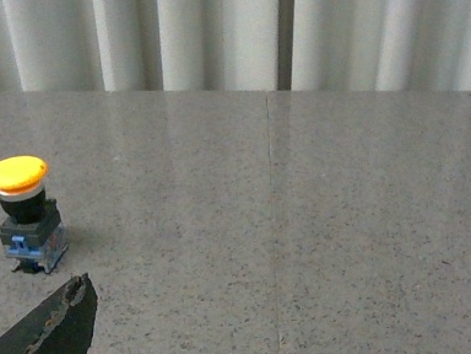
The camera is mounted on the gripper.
From the fingertips, how far forward (along the gripper axis) is the yellow button, in cm? Leave out the unit.

20.1

My fingers vs the yellow button: how far apart, left to right, in cm?

15.1 left

